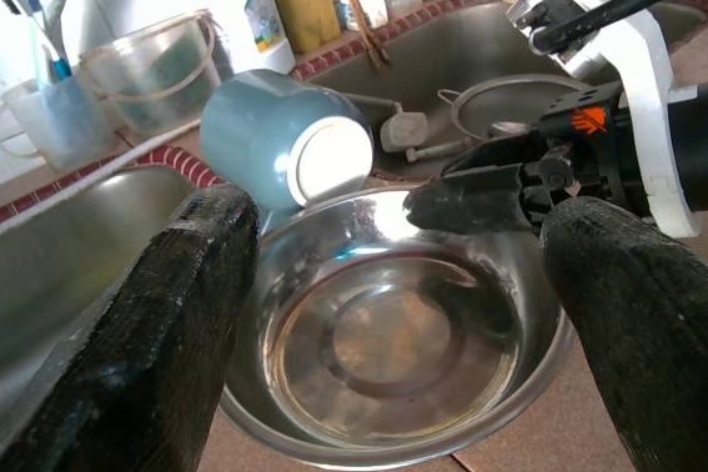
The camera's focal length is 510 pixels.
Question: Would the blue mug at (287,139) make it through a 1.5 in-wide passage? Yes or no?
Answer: no

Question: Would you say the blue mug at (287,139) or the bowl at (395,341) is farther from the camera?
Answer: blue mug

